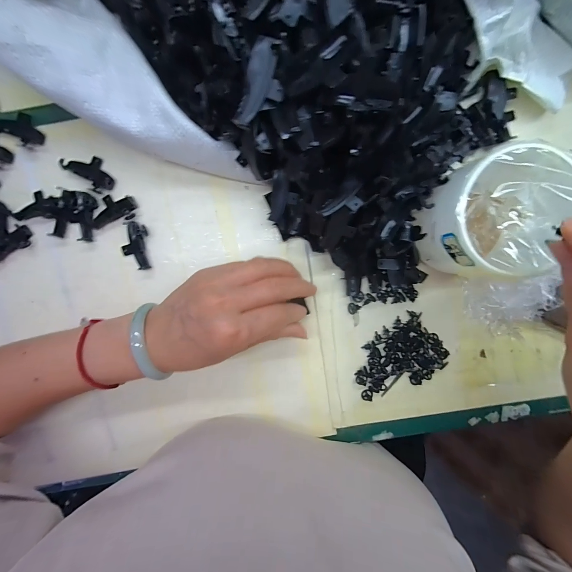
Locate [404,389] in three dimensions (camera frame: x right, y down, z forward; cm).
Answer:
(11.1, 9.8, 25.8)

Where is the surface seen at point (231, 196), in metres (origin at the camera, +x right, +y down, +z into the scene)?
(-0.048, -0.078, 0.240)

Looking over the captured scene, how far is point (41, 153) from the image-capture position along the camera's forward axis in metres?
0.23

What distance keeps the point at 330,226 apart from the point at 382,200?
40 mm

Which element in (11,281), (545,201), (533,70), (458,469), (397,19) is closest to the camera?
(397,19)

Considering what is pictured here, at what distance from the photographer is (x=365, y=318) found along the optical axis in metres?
0.25

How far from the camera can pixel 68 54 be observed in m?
0.18

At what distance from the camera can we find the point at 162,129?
197mm

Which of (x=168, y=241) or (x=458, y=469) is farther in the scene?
(x=458, y=469)

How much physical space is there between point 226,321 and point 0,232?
225 millimetres

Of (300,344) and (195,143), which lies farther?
(300,344)

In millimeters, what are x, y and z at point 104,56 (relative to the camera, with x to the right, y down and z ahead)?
(-123, -155, 186)

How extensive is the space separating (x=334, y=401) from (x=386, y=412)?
0.163ft

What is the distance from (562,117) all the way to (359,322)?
0.25m

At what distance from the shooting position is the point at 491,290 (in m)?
0.24

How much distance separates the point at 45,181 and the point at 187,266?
0.14 meters

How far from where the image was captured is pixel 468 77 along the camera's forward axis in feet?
0.64

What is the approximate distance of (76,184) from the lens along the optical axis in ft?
0.75

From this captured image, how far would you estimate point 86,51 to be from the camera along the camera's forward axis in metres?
0.18

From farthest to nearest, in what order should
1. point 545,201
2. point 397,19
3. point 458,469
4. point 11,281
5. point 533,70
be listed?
point 458,469
point 11,281
point 533,70
point 545,201
point 397,19

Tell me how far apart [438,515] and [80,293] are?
352 millimetres

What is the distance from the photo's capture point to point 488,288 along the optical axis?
0.24 m

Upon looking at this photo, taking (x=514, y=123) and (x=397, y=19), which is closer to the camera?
(x=397, y=19)
